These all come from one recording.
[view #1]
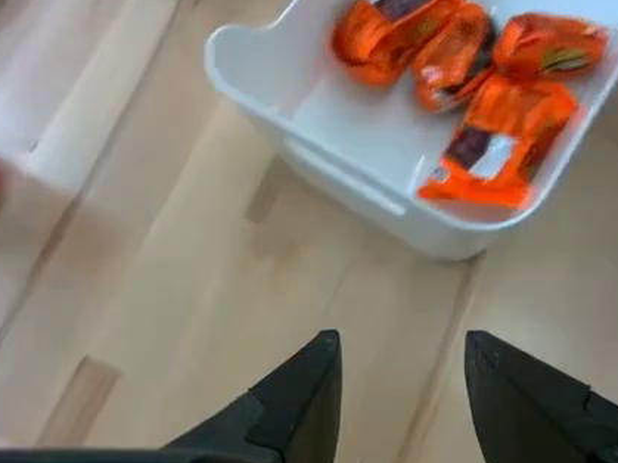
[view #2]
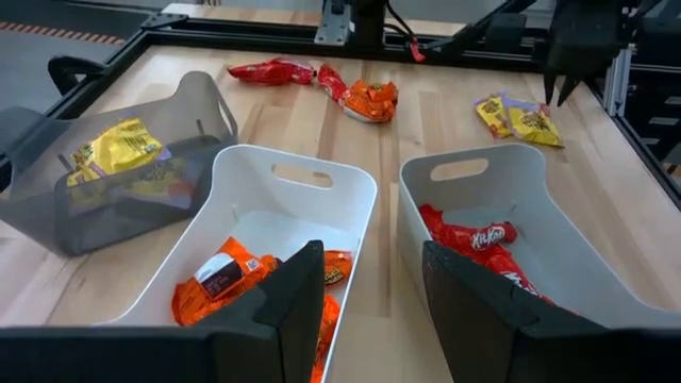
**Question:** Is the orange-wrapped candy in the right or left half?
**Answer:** Left

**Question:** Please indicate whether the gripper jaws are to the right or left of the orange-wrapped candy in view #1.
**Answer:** Left

